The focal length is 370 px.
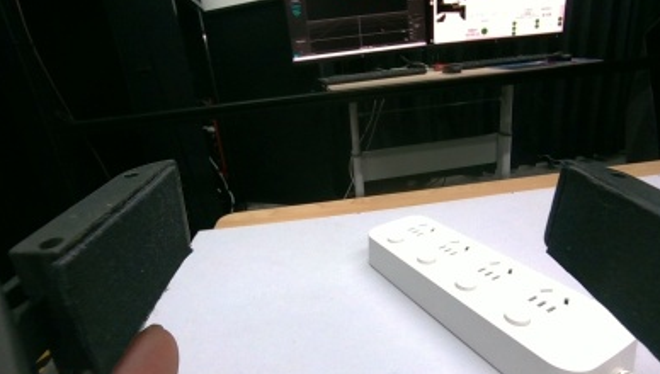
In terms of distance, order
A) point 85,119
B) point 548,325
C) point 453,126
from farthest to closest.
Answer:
point 453,126 > point 85,119 > point 548,325

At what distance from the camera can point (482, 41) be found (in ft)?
5.647

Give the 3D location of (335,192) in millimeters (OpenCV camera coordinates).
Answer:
(36, 36, 2211)

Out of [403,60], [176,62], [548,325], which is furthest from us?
[403,60]

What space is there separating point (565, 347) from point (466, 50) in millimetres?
2120

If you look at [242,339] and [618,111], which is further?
[618,111]

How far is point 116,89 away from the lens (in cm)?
119.1

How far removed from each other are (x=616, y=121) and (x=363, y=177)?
1819 millimetres

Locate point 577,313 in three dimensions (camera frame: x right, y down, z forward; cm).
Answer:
(15.1, 7.7, 22.0)

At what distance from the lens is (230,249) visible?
419 millimetres

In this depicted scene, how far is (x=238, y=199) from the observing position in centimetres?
219.0

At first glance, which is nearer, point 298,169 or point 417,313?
point 417,313

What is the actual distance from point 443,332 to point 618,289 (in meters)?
0.202

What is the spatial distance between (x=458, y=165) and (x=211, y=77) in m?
1.434

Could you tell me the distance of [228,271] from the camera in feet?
1.227

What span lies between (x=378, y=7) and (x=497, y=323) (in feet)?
5.537

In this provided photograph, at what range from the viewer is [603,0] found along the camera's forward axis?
2128mm

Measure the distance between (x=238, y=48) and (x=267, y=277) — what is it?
1.898 m

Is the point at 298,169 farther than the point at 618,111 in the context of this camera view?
No

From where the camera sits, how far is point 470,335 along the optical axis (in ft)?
0.784

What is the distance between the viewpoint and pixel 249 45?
198.7 centimetres

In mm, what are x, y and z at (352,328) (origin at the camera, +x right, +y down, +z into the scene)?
(17, 105, 273)

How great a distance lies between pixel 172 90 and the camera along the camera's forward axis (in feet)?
4.738
